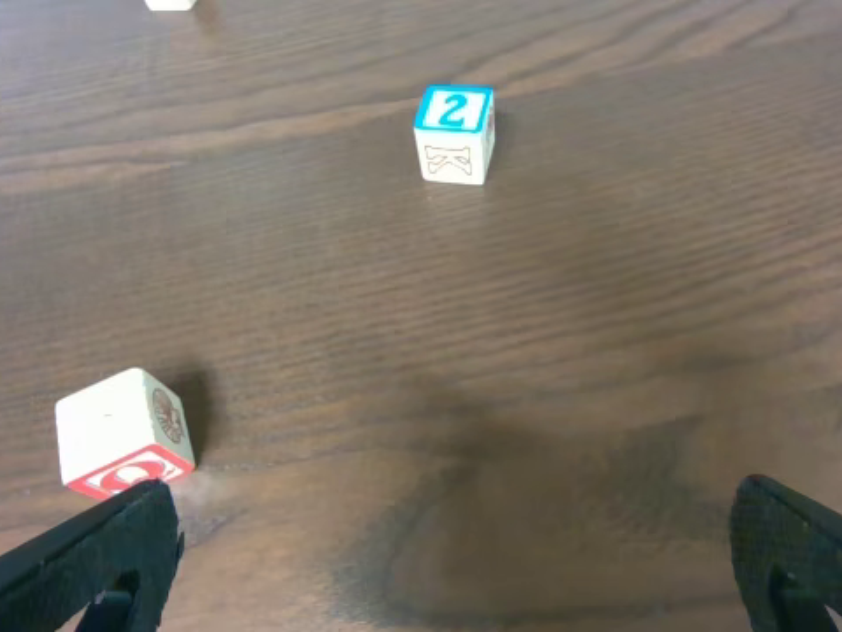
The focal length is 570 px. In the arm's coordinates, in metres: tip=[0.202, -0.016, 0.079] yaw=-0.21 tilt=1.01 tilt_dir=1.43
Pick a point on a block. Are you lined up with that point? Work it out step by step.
Block: at (125, 446)
Spot straight below the gripper: (480, 593)
Offset right in the image ≈ -0.109 m
Offset up in the image ≈ 0.039 m
Image right, in the arm's axes = (cos(yaw), sin(yaw)) = (cos(-0.21), sin(-0.21)) = (0.978, -0.208)
Image up, in the arm's axes = (-sin(yaw), cos(yaw)) = (0.208, 0.978)
Move = offset right × image right + offset up × image up = -0.109 × (0.978, -0.208) + 0.039 × (0.208, 0.978) = (-0.098, 0.061) m
New position = tip + move = (0.202, -0.016) + (-0.098, 0.061) = (0.104, 0.045) m
Distance to move = √((-0.098)² + 0.061²) = 0.115 m
Lined up (within 0.02 m)? 0.115 ≥ 0.02, so no
